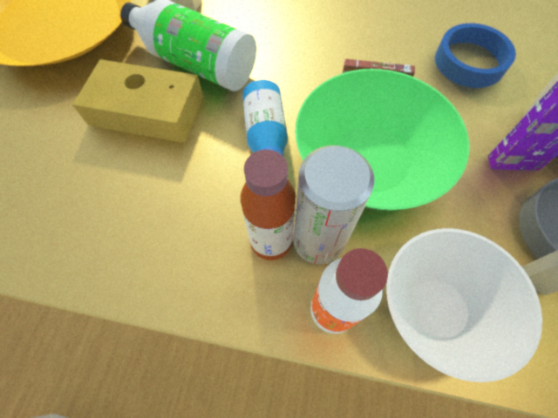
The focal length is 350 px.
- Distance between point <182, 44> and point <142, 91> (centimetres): 7.3
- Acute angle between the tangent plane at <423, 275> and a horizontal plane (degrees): 55
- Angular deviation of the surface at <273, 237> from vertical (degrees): 0
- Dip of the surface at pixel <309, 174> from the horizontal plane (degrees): 1
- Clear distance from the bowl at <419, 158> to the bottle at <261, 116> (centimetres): 1.6
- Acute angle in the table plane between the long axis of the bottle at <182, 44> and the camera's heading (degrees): 59
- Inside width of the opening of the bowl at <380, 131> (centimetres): 17.1
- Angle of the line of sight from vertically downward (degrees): 25
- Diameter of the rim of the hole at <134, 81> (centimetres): 2.4
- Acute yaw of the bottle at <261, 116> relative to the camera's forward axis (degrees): 6
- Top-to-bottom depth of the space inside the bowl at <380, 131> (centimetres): 4.8
